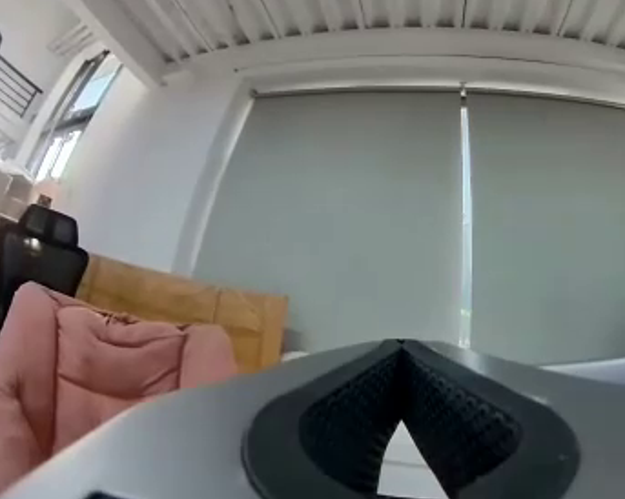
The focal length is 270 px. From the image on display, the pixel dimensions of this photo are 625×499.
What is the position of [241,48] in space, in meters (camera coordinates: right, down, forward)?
(-0.708, -1.673, 2.053)

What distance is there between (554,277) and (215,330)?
159.5 centimetres

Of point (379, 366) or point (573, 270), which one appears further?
point (573, 270)

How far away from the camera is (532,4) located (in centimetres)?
94.8

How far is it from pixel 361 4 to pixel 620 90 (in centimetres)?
205.4

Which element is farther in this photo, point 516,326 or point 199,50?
point 199,50

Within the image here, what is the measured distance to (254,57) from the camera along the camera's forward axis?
79.25 inches

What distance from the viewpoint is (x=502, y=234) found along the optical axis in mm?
1266

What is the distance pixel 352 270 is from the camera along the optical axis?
1558mm

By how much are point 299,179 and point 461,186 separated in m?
1.054

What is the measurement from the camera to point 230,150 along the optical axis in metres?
2.125

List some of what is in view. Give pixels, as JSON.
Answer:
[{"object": "armchair", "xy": [30, 376]}]

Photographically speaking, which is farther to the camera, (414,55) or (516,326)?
(414,55)

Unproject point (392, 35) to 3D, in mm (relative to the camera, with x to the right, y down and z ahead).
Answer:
(484, -1520, 1539)

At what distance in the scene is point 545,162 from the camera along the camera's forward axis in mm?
1227

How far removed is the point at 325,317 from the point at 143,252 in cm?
135.4

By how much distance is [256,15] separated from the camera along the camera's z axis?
1.741 meters

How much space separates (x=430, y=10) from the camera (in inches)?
51.33
